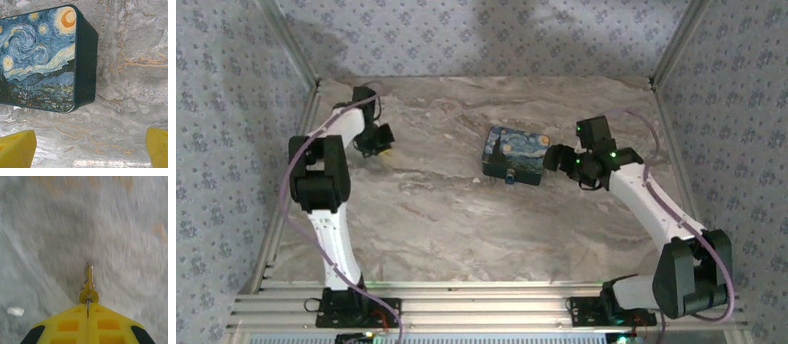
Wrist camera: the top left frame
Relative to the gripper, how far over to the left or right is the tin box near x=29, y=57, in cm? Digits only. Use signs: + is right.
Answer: -8.1
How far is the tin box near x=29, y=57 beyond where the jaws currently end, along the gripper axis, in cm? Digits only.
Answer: 11.1
